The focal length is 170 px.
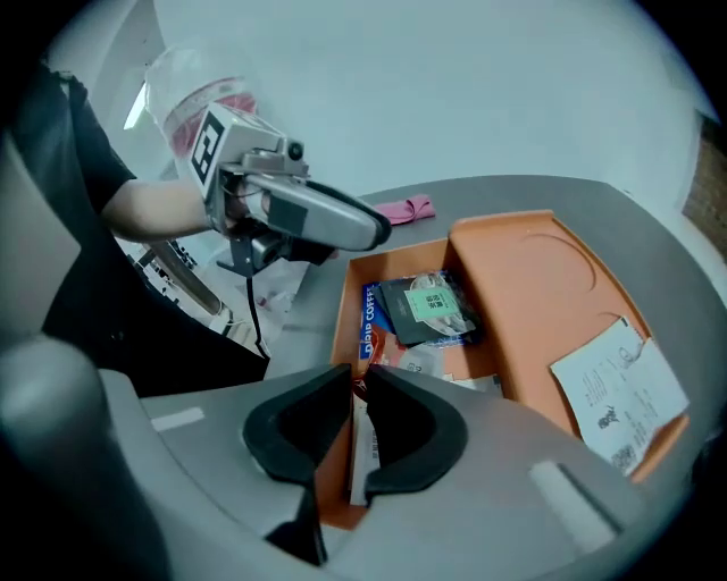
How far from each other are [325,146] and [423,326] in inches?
22.77

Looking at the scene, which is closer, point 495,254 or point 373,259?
point 495,254

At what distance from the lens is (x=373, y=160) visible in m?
0.472

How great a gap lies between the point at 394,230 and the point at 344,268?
0.432ft

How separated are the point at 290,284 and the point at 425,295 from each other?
318mm

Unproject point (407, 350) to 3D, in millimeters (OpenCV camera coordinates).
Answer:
(44, 66, 161)

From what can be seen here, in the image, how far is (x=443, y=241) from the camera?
0.583ft

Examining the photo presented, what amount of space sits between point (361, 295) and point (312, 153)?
20.64 inches

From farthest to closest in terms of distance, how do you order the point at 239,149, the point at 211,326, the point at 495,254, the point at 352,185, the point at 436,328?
the point at 211,326, the point at 352,185, the point at 436,328, the point at 495,254, the point at 239,149

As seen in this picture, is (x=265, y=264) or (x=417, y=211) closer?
(x=265, y=264)

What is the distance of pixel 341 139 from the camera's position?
0.430 meters

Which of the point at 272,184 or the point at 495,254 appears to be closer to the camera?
the point at 272,184

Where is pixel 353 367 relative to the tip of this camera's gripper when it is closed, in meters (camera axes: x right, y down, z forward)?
(-0.002, 0.031, 0.056)

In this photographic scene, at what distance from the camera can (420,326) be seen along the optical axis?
169mm

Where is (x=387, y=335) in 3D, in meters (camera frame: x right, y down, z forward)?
(0.027, 0.056, 0.179)

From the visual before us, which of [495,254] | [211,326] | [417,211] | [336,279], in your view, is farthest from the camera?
[211,326]

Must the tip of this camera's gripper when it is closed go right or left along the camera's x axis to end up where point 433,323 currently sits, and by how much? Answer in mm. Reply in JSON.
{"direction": "right", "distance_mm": 79}

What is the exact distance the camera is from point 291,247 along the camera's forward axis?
188mm

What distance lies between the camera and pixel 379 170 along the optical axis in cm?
49.3

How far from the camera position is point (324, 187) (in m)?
0.155

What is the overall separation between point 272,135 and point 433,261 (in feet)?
0.713

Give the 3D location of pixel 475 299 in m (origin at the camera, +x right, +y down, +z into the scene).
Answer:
(0.099, 0.014, 0.135)

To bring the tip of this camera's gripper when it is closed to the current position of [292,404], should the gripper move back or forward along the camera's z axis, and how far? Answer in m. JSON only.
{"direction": "back", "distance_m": 0.050}

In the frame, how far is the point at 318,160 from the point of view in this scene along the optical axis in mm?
484

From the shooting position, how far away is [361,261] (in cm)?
20.8

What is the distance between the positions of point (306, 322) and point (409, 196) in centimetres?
42.4

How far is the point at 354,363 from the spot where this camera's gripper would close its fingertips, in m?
0.066
